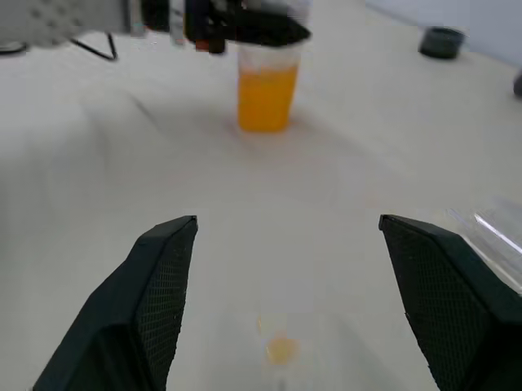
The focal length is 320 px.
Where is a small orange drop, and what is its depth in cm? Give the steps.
Position in the image: (280, 351)
Endpoints: (266, 351), (297, 351)
Apparent size = 297 - 266 = 31 px
Actual size ≈ 1.8 cm
Distance from the camera = focal length · actual size / apparent size = 320 · 1.8 / 31 = 18.6 cm
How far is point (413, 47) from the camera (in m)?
0.555
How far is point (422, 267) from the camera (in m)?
0.079
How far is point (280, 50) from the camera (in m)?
0.283
